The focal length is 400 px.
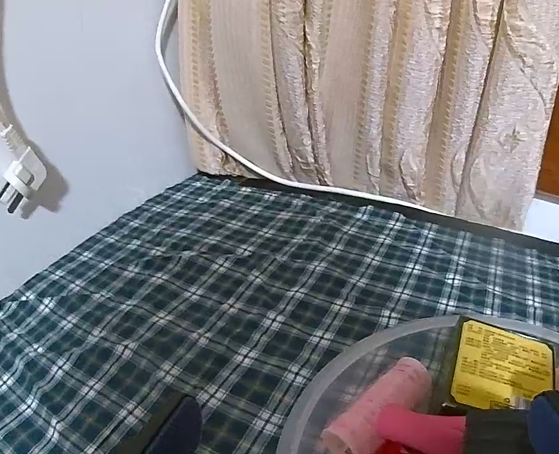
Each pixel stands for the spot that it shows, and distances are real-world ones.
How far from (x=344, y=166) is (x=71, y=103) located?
318 millimetres

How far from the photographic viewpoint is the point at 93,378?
0.230 meters

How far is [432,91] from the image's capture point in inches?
14.27

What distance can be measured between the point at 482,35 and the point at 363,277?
0.858 ft

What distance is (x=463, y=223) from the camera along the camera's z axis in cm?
42.0

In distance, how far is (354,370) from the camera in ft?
0.669

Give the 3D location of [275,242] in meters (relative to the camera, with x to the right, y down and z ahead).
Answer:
(-0.004, 0.015, 0.381)

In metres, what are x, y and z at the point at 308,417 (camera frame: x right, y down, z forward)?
(0.011, 0.090, 0.173)

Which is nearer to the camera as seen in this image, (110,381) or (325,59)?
(110,381)

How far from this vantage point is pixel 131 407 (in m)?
0.211

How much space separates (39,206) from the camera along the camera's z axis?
35.3cm

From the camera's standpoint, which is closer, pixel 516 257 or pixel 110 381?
pixel 110 381

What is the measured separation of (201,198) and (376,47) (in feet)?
0.861

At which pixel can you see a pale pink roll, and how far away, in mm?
(372, 406), 183 mm

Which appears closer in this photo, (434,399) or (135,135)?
(434,399)

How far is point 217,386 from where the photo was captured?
228 millimetres

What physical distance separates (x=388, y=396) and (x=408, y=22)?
0.322m

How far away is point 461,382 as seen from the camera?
0.569 feet
